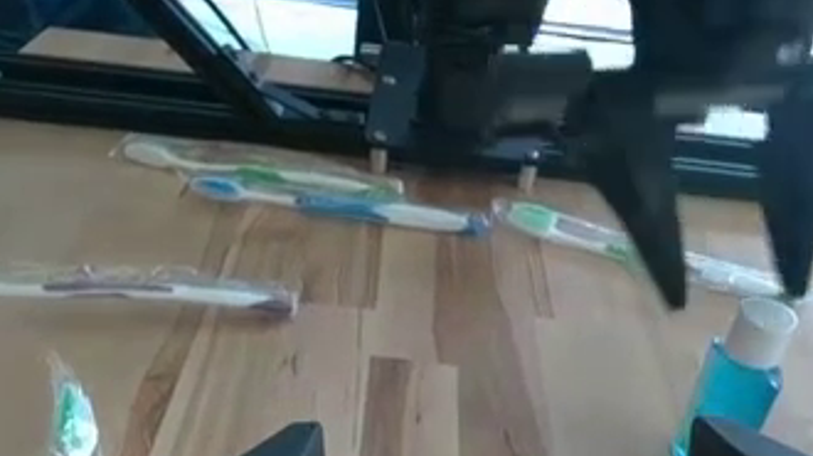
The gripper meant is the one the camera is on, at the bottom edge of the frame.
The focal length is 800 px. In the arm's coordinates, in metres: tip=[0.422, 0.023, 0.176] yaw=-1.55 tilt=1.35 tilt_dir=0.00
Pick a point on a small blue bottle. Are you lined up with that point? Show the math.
Small blue bottle: at (737, 383)
Where the gripper would land if lowered vertically: below the image
Error right in the image ~ 0.124 m
Error up in the image ~ 0.179 m
Image right, in the arm's axes = (cos(yaw), sin(yaw)) = (cos(-1.55), sin(-1.55)) = (0.021, -1.000)
Image up, in the arm's axes = (-sin(yaw), cos(yaw)) = (1.000, 0.021)
Move = error right * image right + error up * image up = 0.124 * (0.021, -1.000) + 0.179 * (1.000, 0.021) = (0.182, -0.120) m
Goal = tip + move = (0.422, 0.023) + (0.182, -0.120) = (0.604, -0.097) m
Distance to move = sqrt(0.182**2 + (-0.120)**2) = 0.218 m
Lined up (within 0.02 m)? 0.218 >= 0.02, so no
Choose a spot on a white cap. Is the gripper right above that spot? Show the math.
White cap: at (764, 324)
Where the gripper would land if lowered vertically: below the image
Error right in the image ~ 0.127 m
Error up in the image ~ 0.181 m
Image right, in the arm's axes = (cos(yaw), sin(yaw)) = (cos(-1.55), sin(-1.55)) = (0.021, -1.000)
Image up, in the arm's axes = (-sin(yaw), cos(yaw)) = (1.000, 0.021)
Move = error right * image right + error up * image up = 0.127 * (0.021, -1.000) + 0.181 * (1.000, 0.021) = (0.184, -0.123) m
Goal = tip + move = (0.422, 0.023) + (0.184, -0.123) = (0.606, -0.100) m
Distance to move = sqrt(0.184**2 + (-0.123)**2) = 0.221 m
Lined up (within 0.02 m)? 0.221 >= 0.02, so no
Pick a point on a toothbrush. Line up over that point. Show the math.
Toothbrush: at (397, 213)
Where the gripper would land if lowered vertically: below the image
Error right in the image ~ -0.025 m
Error up in the image ~ 0.385 m
Image right, in the arm's axes = (cos(yaw), sin(yaw)) = (cos(-1.55), sin(-1.55)) = (0.021, -1.000)
Image up, in the arm's axes = (-sin(yaw), cos(yaw)) = (1.000, 0.021)
Move = error right * image right + error up * image up = -0.025 * (0.021, -1.000) + 0.385 * (1.000, 0.021) = (0.384, 0.033) m
Goal = tip + move = (0.422, 0.023) + (0.384, 0.033) = (0.806, 0.056) m
Distance to move = sqrt(0.384**2 + 0.033**2) = 0.385 m
Lined up to begin with (within 0.02 m)? 0.385 >= 0.02, so no
